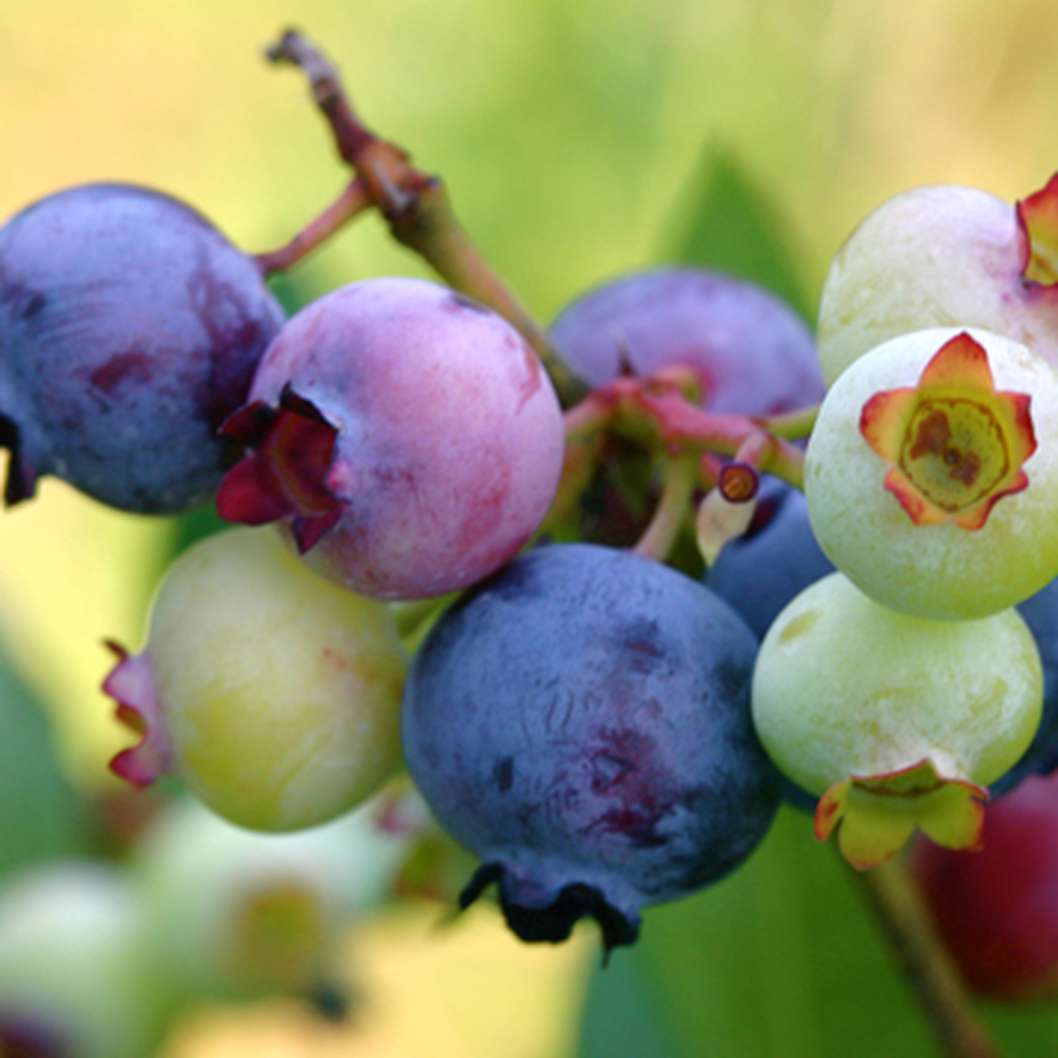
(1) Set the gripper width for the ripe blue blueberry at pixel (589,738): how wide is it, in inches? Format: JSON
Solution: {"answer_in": 0.6}
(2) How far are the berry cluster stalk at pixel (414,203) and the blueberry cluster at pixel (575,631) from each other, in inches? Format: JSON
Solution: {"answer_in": 0.8}
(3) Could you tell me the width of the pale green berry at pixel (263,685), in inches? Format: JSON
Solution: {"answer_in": 0.5}
